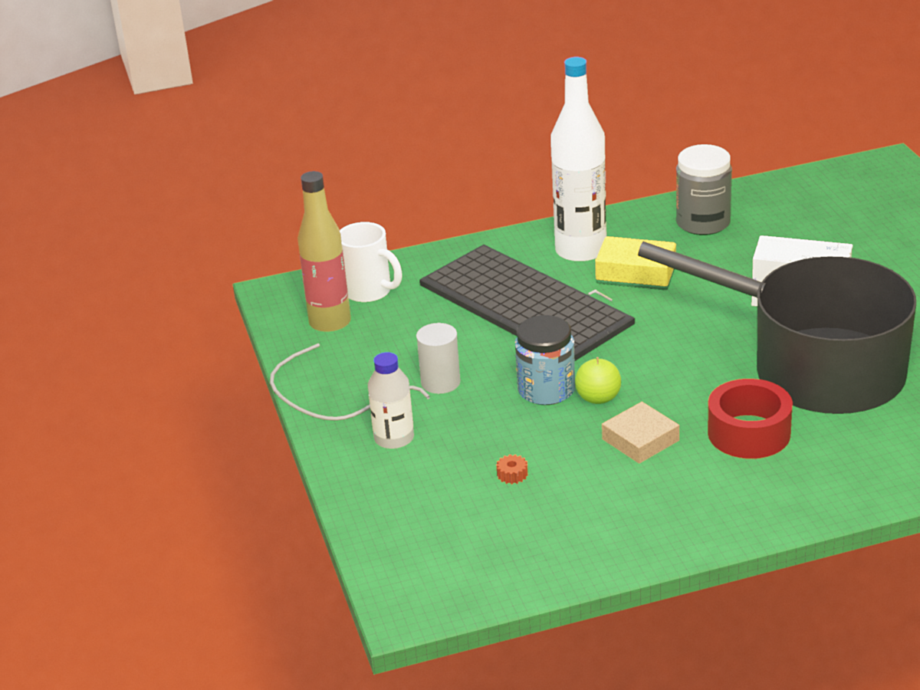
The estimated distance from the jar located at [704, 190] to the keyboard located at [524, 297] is 0.32 meters.
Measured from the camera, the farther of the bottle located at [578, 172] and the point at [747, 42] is the point at [747, 42].
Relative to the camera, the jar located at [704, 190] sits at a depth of 2.57 meters.
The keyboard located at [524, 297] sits 2.48 meters from the camera.
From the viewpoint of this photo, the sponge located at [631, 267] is 2.50 meters away.
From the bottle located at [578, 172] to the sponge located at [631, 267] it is 0.16 meters.
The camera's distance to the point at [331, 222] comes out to 2.40 meters.
